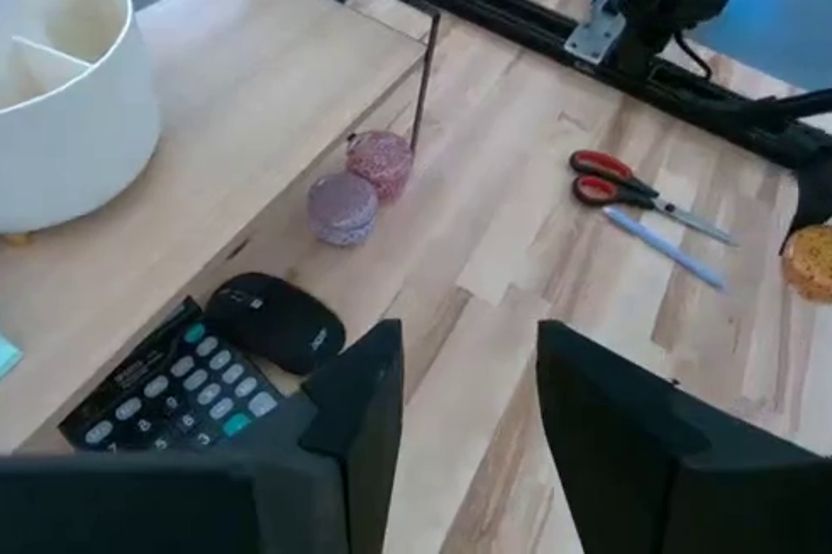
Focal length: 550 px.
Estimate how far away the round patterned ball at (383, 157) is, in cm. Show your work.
Physical size ≈ 5.4 cm
Edges: (364, 178), (401, 138)
Size in the image = √((401 − 364)² + (178 − 138)²) = 54 px
Depth = focal length × physical size / size in the image = 550 × 5.4 / 54 = 55.0 cm
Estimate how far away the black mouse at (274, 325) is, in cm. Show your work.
Physical size ≈ 6.3 cm
Edges: (260, 354), (294, 286)
Size in the image = √((294 − 260)² + (354 − 286)²) = 76 px
Depth = focal length × physical size / size in the image = 550 × 6.3 / 76 = 45.6 cm
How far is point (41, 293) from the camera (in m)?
0.28
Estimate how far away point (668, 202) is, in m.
0.61
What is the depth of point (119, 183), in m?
0.31
